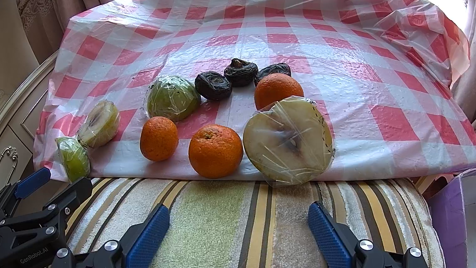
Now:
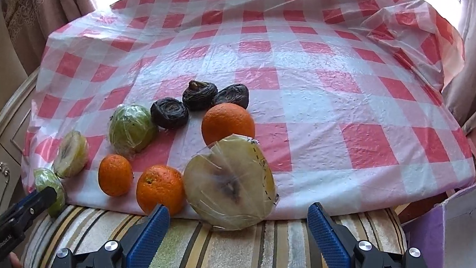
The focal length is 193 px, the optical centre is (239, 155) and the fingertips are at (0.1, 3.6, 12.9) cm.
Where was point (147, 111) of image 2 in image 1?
[190, 82]
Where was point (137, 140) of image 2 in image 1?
[181, 107]
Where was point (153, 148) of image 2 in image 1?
[195, 118]
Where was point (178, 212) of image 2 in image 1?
[232, 172]
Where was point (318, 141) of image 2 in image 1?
[352, 116]
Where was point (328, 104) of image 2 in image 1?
[356, 88]
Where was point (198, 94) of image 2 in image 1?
[242, 70]
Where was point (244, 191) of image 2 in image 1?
[305, 146]
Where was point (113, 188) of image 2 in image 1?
[158, 150]
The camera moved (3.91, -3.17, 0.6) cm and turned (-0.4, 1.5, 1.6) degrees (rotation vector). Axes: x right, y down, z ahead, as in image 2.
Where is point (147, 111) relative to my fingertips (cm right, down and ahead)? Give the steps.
In image 1: (190, 82)
Lens distortion: too large to triangulate
Depth by eye: about 18.9 cm
Right of the camera: about -10.0 cm
Down from the camera: about -4.7 cm
From the fingertips = (right, down, depth) - fingertips = (-10.0, -4.7, 18.9) - (0.1, 3.6, 12.9) = (-10.1, -8.3, 6.0) cm
Between the fingers? no
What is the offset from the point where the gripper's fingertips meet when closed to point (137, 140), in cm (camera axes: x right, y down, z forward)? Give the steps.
In image 1: (181, 107)
Lens distortion: too large to triangulate
Depth by eye: about 17.5 cm
Right of the camera: about -10.3 cm
Down from the camera: about -1.5 cm
From the fingertips = (right, down, depth) - fingertips = (-10.3, -1.5, 17.5) - (0.1, 3.6, 12.9) = (-10.4, -5.1, 4.6) cm
Between the fingers? no
